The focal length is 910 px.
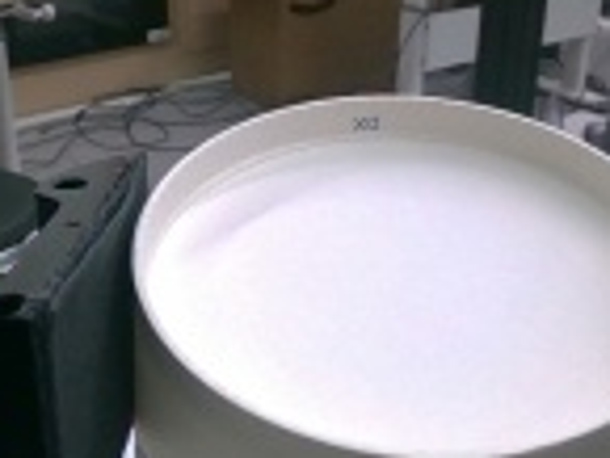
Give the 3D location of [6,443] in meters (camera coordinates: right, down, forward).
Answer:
(-0.025, 0.018, 0.076)

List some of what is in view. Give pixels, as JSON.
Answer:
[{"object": "top cup", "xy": [414, 405]}]

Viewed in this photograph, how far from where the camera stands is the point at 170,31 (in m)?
2.864

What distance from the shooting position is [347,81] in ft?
9.196

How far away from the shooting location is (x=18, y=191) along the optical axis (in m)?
1.269

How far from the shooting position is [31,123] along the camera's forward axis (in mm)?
2612

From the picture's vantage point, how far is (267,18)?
263.3 centimetres

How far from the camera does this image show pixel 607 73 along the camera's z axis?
3.165 metres

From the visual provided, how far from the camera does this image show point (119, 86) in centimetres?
283.5

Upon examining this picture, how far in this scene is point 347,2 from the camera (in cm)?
268.3
